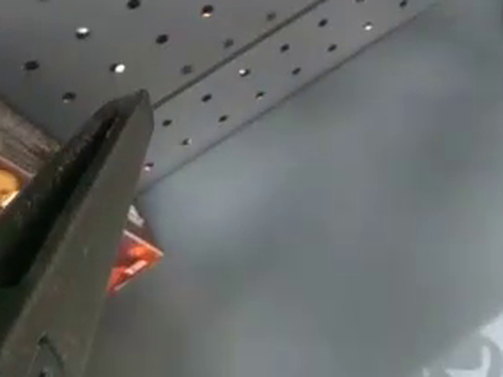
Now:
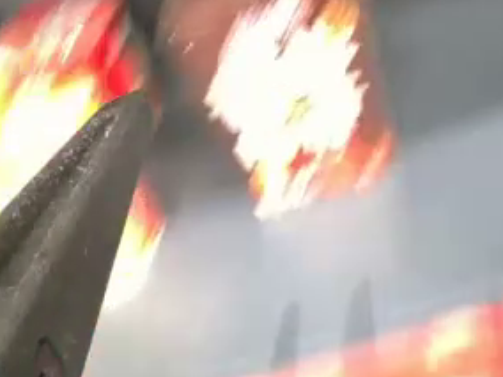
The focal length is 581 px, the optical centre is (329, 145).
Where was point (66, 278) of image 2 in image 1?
on the gripper
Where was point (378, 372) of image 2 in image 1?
out of view
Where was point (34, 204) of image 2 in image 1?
on the gripper
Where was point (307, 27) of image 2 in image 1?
out of view
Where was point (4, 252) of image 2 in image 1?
on the gripper
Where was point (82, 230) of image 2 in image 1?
on the gripper
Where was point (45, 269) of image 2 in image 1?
on the gripper
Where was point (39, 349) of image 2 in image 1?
on the gripper
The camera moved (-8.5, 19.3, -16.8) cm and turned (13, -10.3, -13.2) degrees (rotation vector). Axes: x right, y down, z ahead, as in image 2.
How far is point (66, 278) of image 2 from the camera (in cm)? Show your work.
Same point in image 1: it moves with the camera, so can't triangulate
Depth: about 8.2 cm
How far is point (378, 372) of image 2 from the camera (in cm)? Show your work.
Same point in image 1: out of view, so can't triangulate
Depth: about 28.0 cm
